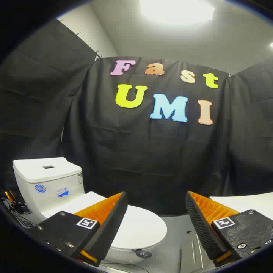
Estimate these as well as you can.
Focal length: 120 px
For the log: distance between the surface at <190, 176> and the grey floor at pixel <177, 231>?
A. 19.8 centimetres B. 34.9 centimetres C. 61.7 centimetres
C. 61.7 centimetres
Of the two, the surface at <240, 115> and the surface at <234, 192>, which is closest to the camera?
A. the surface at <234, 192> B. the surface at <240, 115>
A. the surface at <234, 192>
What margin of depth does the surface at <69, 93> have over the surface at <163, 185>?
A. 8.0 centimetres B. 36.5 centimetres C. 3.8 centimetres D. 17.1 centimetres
D. 17.1 centimetres
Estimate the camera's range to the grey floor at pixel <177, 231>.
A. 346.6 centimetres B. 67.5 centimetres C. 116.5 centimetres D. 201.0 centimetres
B. 67.5 centimetres
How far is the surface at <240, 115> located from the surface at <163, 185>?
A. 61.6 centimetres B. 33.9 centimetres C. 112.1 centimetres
C. 112.1 centimetres
